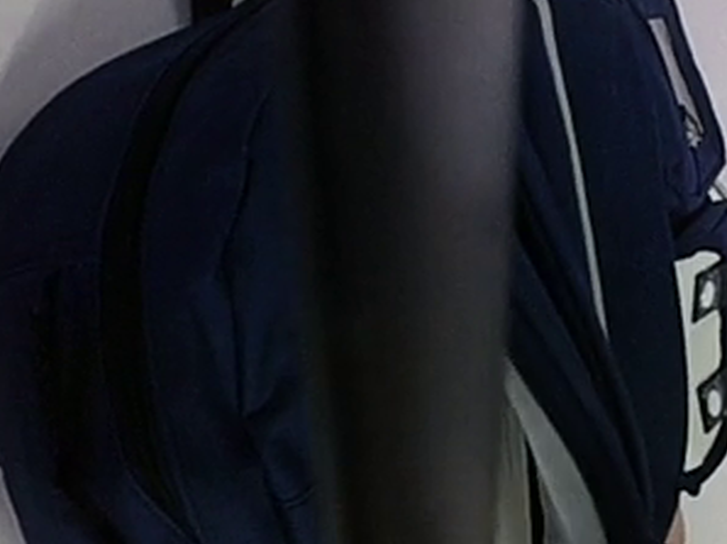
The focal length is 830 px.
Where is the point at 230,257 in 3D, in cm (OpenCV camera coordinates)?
(-3.4, -0.4, 21.2)

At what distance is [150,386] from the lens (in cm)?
21.0

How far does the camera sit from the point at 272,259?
0.715ft

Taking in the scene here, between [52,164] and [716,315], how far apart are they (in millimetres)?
323

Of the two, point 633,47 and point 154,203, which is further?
point 633,47

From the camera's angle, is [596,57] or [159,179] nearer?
[159,179]

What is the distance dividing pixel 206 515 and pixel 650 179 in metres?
0.217

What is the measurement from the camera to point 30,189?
245 millimetres

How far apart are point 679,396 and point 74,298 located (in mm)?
240

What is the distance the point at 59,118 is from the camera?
0.261 metres

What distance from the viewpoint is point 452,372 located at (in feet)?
0.773

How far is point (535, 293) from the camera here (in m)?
0.238

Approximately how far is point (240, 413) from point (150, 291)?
0.041m

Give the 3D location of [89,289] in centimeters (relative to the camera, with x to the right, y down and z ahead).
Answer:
(-7.5, 0.4, 21.9)

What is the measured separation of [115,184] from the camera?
0.747 ft

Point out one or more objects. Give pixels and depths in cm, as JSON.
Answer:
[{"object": "bag", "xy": [145, 430], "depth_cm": 21.1}]

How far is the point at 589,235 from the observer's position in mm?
274
